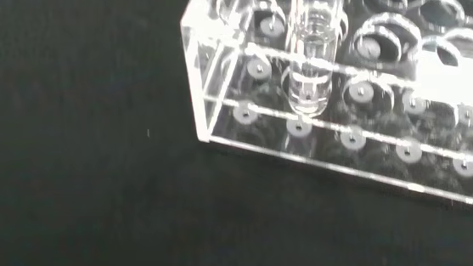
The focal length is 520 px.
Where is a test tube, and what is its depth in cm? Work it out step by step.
Position in the image: (306, 46)
Opposite edges: (292, 2), (341, 9)
Size in the image = √((341 - 292)² + (9 - 2)²) = 49 px
Physical size ≈ 1.7 cm
Depth = focal length × physical size / size in the image = 520 × 1.7 / 49 = 18.0 cm
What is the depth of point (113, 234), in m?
0.20
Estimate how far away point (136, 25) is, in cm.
25.5
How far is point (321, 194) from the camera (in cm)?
21.5
